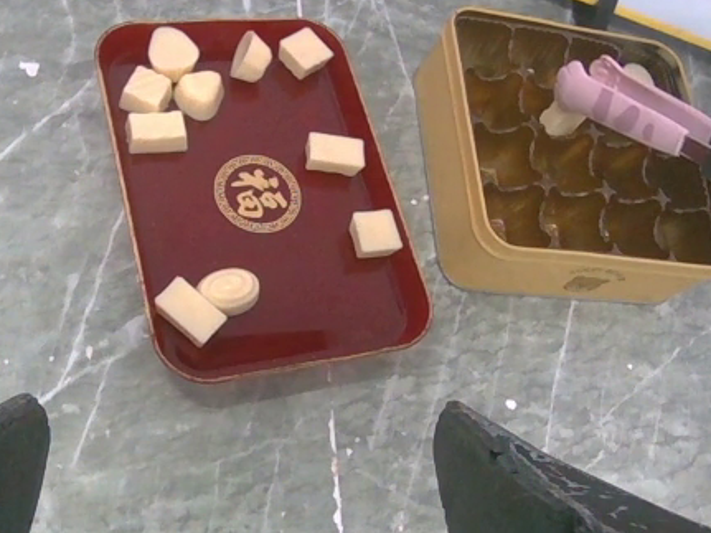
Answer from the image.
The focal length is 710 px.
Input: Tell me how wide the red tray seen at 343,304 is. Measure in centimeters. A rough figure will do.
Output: ~17 cm
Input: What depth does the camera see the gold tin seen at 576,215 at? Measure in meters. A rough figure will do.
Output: ~0.45 m
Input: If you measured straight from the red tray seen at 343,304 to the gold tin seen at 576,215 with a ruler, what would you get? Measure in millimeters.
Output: ~159 mm
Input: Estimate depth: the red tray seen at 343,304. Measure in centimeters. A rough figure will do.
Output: ~43 cm
